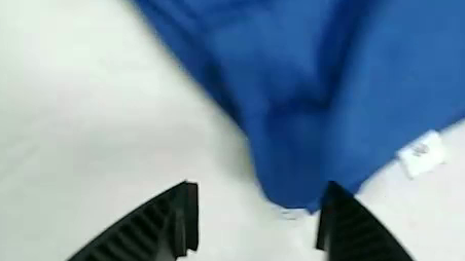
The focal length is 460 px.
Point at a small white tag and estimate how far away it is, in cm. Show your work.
Position in the image: (423, 154)
Edge pixels: (404, 165), (441, 144)
Apparent size = sqrt((441 - 404)^2 + (165 - 144)^2) = 43 px
True size ≈ 1.5 cm
Depth = focal length * true size / apparent size = 460 * 1.5 / 43 = 16.0 cm
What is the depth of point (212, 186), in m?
0.19
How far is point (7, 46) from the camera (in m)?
0.18
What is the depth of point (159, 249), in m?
0.10
